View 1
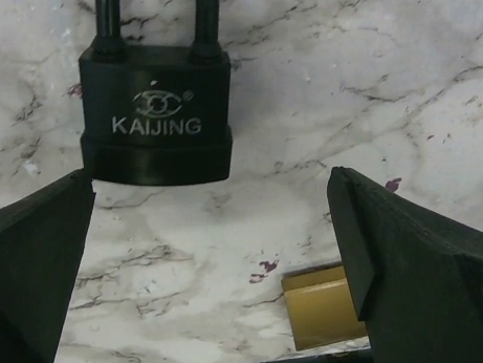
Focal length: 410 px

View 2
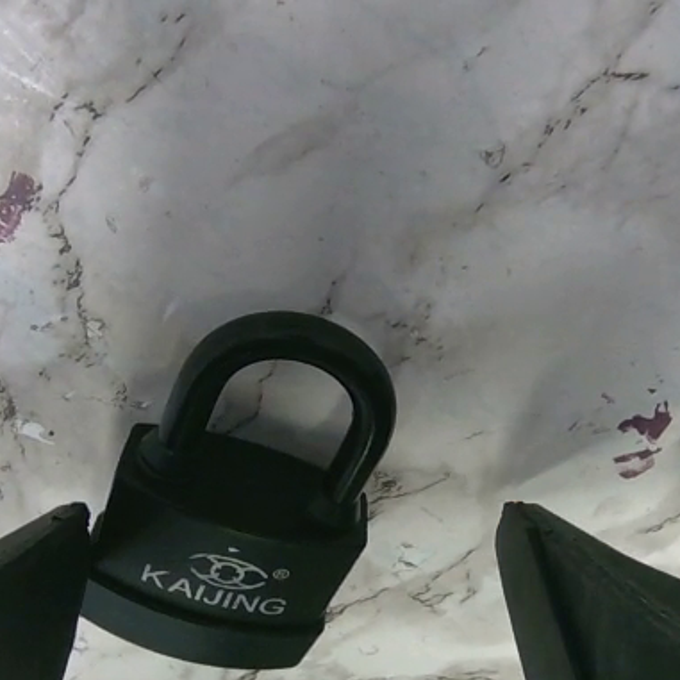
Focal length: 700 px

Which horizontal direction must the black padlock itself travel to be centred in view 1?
Right
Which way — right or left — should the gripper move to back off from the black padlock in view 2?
Right
